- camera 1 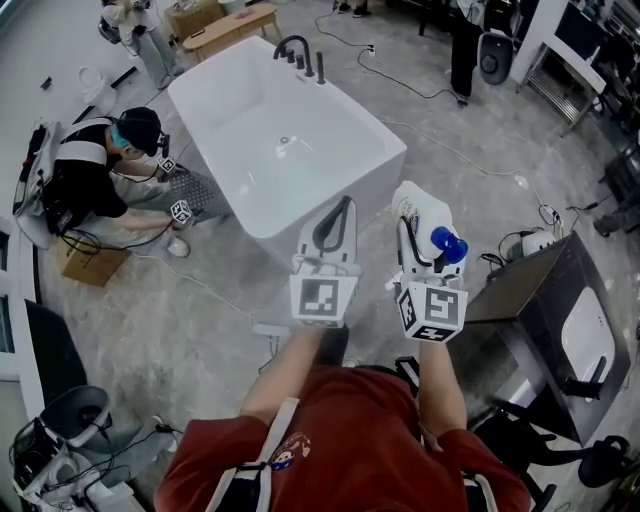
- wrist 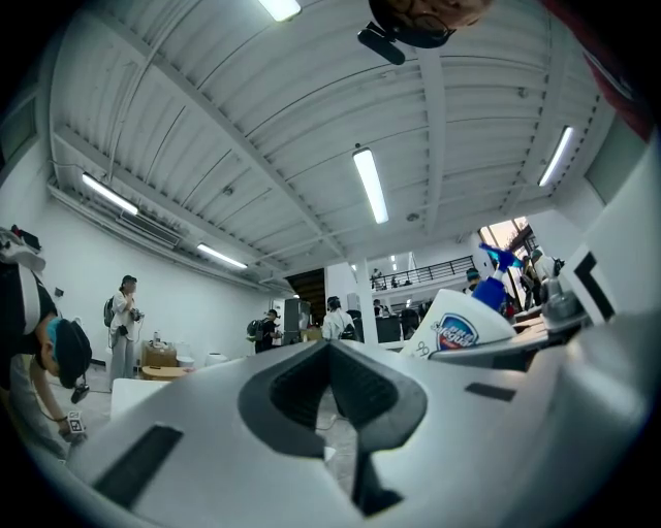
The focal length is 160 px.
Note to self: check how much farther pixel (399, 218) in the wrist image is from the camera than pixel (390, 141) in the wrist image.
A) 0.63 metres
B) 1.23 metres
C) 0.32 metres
B)
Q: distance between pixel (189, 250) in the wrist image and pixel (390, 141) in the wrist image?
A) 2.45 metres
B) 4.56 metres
B)
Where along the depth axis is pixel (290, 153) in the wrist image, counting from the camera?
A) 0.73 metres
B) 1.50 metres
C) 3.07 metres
B)
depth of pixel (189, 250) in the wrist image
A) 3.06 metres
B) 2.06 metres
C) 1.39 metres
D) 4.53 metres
A)
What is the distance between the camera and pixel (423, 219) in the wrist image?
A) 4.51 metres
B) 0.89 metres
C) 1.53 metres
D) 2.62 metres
D)
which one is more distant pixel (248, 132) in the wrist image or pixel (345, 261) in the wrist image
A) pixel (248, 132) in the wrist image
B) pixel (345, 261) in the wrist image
B)
